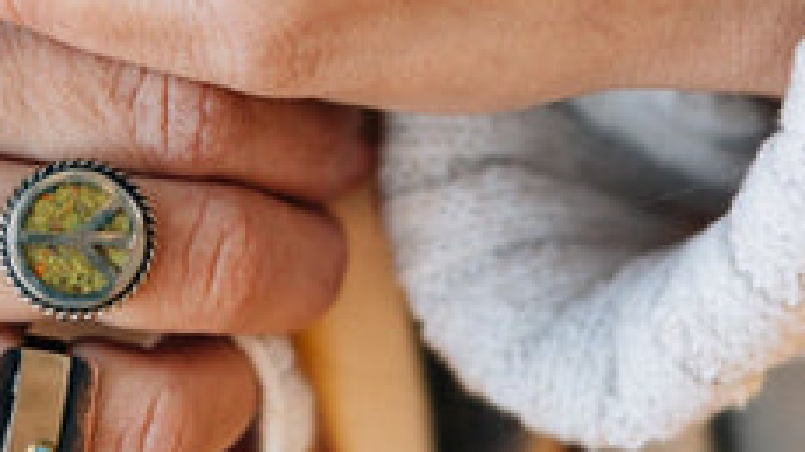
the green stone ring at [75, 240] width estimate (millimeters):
19
